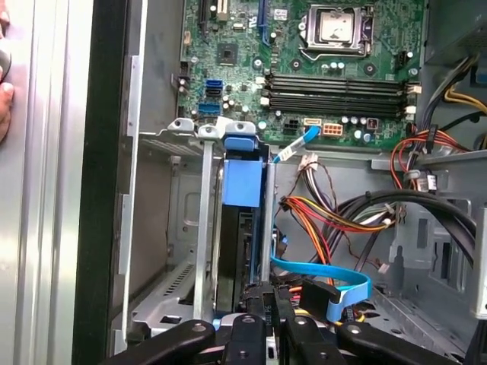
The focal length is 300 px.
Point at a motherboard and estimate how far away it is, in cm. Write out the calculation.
Position in the image: (286, 66)
Endpoints: (180, 67), (418, 75)
Span in pixels = sqrt((418 - 180)**2 + (75 - 67)**2) = 238 px
True span ~ 24.6 cm
Depth = focal length * true span / span in pixels = 300 * 24.6 / 238 = 31.0 cm
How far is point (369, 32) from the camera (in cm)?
30.9
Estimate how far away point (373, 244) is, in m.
0.313
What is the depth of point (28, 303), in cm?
34.5
